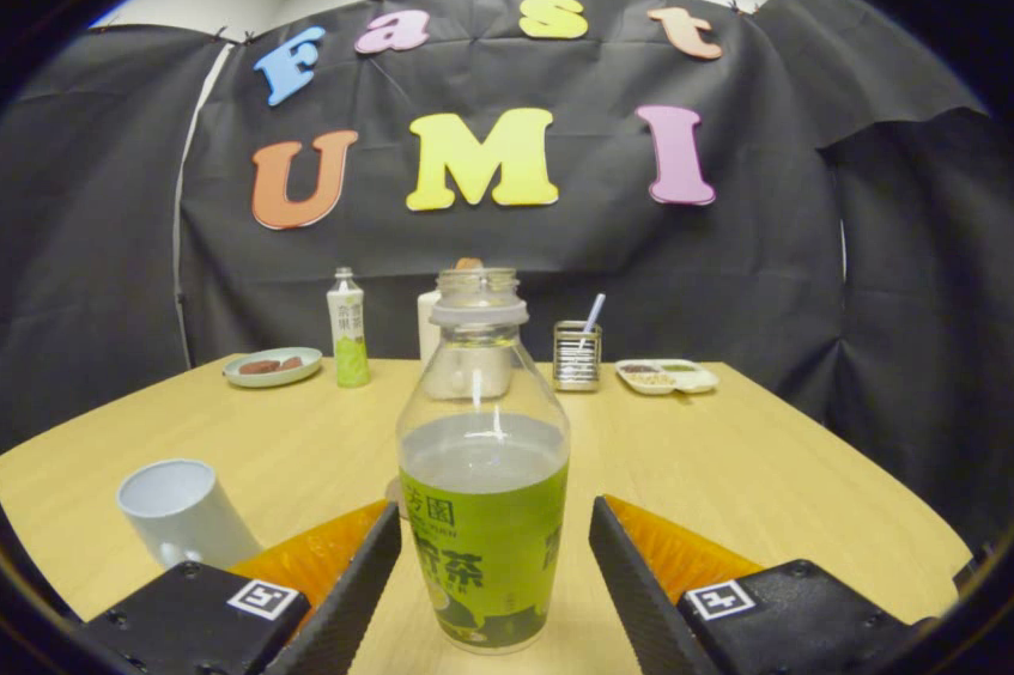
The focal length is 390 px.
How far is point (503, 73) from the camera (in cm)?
70.0
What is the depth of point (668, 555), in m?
0.09
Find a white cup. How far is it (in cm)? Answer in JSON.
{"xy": [206, 533], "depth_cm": 13.9}
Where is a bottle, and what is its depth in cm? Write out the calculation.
Position in the image: (483, 429)
Edges: (399, 460), (568, 460)
Size in the image = 568 - 399 = 169 px
Actual size: about 5.4 cm
Depth = focal length * actual size / size in the image = 390 * 5.4 / 169 = 12.5 cm
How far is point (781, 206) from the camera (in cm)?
63.3
